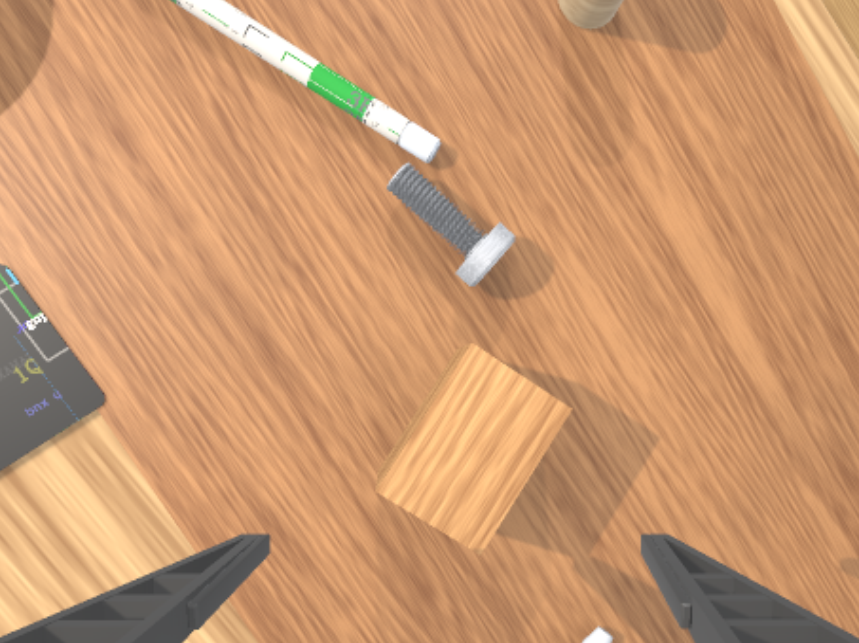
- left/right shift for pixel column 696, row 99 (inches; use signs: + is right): 3.2
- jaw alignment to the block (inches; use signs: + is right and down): 0.0, -0.3
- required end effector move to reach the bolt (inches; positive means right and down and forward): -0.3, -2.9, 3.9
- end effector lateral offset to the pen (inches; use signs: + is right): -2.5
